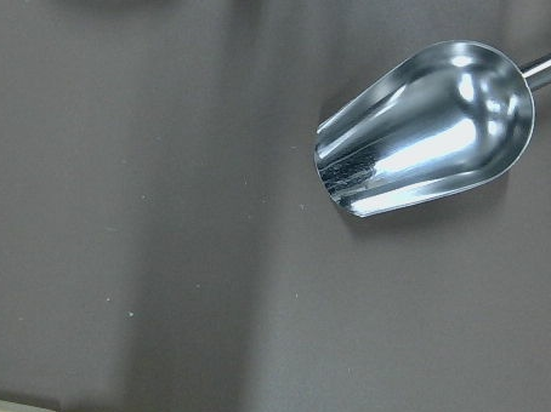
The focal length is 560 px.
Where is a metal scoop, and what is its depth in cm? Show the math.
Location: (442, 125)
Edge pixels: (464, 41), (520, 153)
Size in the image = √((520 − 464)² + (153 − 41)²) = 125 px
Physical size ≈ 8.1 cm
Depth = focal length × physical size ÷ size in the image = 560 × 8.1 ÷ 125 = 36.3 cm
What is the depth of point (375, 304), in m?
0.39
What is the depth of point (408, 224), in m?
0.40
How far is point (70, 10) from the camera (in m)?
0.42
